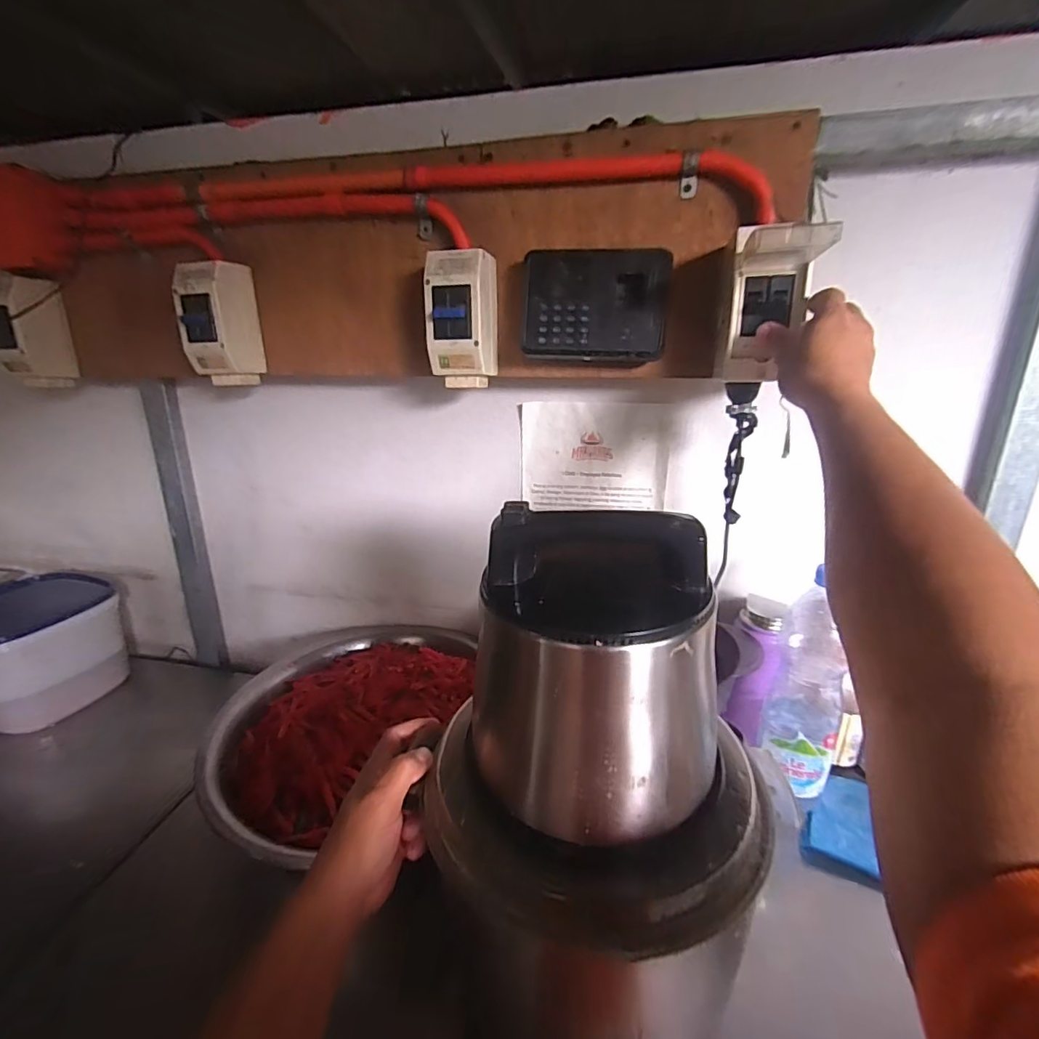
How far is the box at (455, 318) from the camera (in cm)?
61.1
